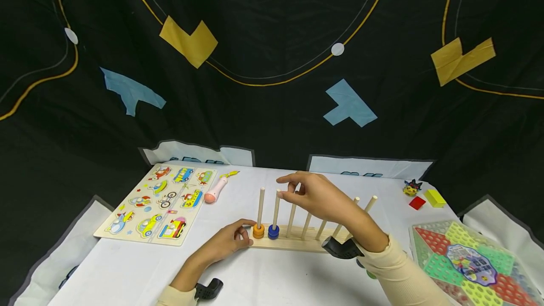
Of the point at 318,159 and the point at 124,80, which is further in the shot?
the point at 318,159

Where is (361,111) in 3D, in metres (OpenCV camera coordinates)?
(0.226, -0.123, 0.558)

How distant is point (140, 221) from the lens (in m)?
0.548

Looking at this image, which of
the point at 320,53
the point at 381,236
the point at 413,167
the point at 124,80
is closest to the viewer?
the point at 381,236

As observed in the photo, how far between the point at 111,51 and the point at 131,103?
130 mm

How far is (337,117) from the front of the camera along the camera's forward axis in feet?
1.881

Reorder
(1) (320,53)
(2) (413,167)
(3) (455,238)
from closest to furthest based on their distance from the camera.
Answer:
1. (1) (320,53)
2. (3) (455,238)
3. (2) (413,167)

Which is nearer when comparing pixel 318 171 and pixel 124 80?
pixel 124 80

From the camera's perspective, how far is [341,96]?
0.529 m

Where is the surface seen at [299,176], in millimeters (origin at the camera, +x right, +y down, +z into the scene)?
(38, 48, 372)

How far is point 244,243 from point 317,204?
26.6cm

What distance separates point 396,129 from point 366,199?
0.265 m

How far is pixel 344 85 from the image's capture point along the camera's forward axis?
1.676 ft

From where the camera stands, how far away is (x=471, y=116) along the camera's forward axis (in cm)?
55.6

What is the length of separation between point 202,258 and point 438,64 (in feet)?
2.230

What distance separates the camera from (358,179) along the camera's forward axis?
2.486 feet

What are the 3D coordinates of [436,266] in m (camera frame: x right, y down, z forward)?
(0.387, 0.310, 0.506)

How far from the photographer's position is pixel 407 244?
552mm

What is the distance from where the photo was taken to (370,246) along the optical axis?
0.307m

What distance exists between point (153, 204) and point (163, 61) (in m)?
0.431

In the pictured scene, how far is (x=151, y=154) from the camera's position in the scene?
683 mm

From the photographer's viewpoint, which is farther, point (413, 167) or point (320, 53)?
point (413, 167)

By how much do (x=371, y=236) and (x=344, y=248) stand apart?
2.45 inches
